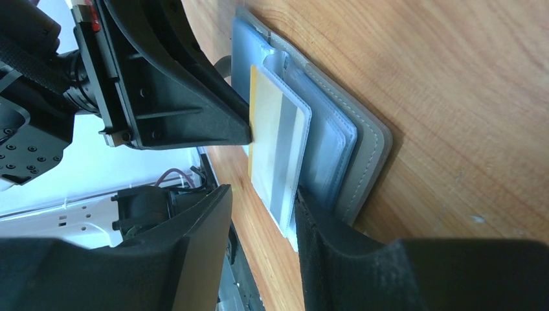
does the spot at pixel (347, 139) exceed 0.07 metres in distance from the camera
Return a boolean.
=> True
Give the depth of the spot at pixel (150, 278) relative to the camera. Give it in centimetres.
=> 5.2 centimetres.
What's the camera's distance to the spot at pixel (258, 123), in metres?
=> 0.166 metres.
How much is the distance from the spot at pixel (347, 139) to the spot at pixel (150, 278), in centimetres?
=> 8.0 centimetres.
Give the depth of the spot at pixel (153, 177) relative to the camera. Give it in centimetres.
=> 76.0 centimetres.
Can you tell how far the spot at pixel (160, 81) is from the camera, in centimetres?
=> 18.6 centimetres.
